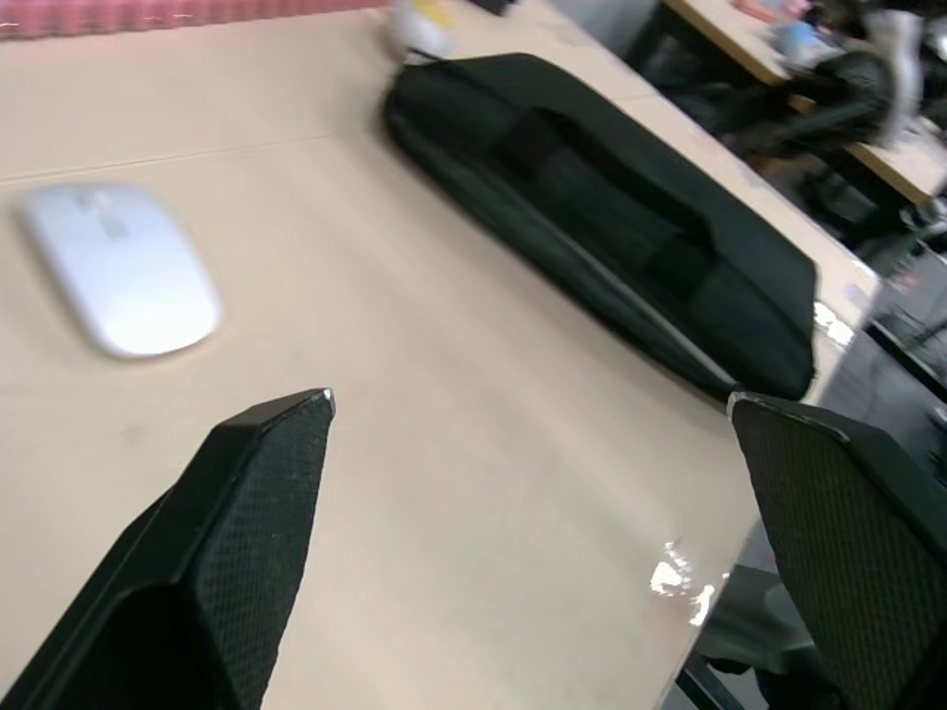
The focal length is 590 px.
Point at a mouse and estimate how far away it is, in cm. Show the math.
Position in the image: (120, 266)
Edge pixels: (62, 297), (181, 226)
Size in the image = √((181 − 62)² + (297 − 226)²) = 139 px
Real size ≈ 6.8 cm
Distance from the camera = focal length × real size / size in the image = 590 × 6.8 / 139 = 28.9 cm
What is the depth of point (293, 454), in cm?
8.3
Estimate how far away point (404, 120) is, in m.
0.41
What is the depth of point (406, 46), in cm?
52.1
